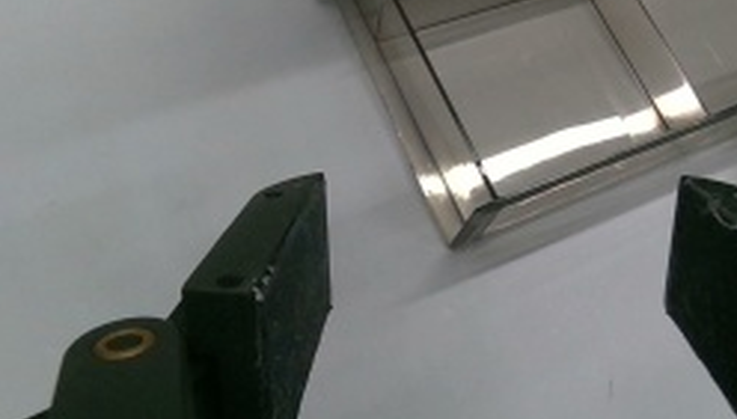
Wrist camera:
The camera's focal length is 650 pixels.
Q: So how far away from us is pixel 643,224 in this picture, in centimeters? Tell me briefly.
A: From where the picture was taken, pixel 643,224 is about 17.6 centimeters away.
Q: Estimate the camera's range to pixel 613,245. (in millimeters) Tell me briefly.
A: Pixel 613,245 lies at roughly 173 millimeters from the camera.
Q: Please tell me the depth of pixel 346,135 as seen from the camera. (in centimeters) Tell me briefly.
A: Pixel 346,135 is at a depth of 18.1 centimeters.
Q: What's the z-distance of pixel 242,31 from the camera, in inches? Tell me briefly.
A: Pixel 242,31 lies at roughly 7.5 inches from the camera.
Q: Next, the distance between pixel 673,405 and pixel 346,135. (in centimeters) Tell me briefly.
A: The straight-line distance between pixel 673,405 and pixel 346,135 is 11.2 centimeters.
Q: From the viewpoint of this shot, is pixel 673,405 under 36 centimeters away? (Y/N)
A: Y.
